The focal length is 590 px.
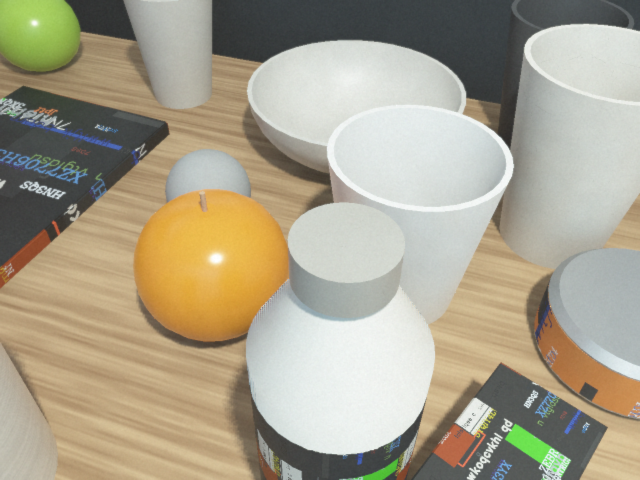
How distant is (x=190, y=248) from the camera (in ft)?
0.84

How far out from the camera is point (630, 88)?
322 millimetres

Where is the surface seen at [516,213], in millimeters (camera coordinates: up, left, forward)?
(15, -112, 334)

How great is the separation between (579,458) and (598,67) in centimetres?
21.5

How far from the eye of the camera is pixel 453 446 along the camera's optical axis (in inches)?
8.64

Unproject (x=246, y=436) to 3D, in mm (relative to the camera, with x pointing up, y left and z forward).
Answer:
(-88, 33, 263)

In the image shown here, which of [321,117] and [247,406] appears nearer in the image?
[247,406]

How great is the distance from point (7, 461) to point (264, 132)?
0.24 metres

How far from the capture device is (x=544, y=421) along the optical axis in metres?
0.23

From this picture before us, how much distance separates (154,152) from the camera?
1.387 feet

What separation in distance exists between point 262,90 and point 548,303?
248 millimetres

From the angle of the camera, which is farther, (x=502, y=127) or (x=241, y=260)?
(x=502, y=127)

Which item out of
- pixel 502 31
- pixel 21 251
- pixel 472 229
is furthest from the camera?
pixel 502 31

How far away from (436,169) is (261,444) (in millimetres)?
177

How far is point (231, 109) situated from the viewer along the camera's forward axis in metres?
0.47

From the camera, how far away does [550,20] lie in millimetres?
414

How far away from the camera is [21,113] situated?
439mm
